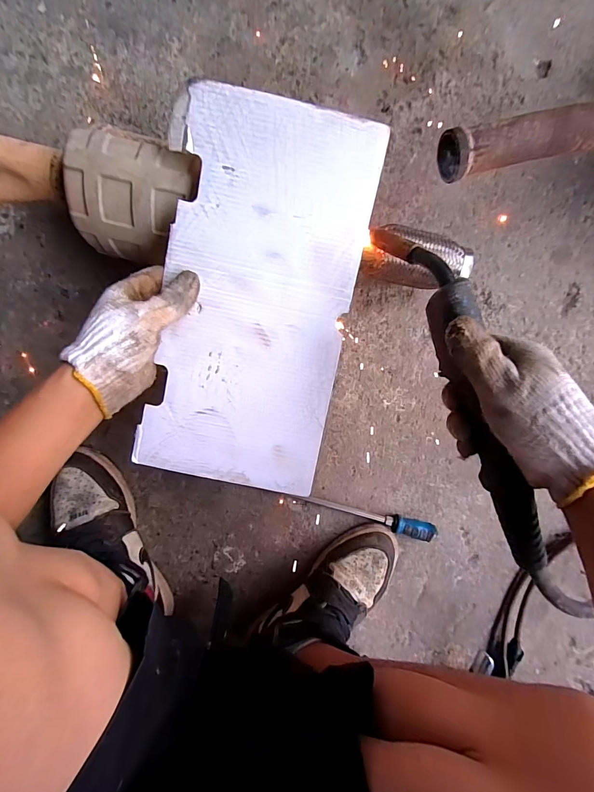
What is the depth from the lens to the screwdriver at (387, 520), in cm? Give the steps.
Edge pixels: (296, 496), (436, 535)
Actual size across the view ≈ 20.4 cm
Apparent size = √((436 - 296)² + (535 - 496)²) = 145 px
Focal length ≈ 350 px
Depth = focal length · actual size / apparent size = 350 · 20.4 / 145 = 49.2 cm
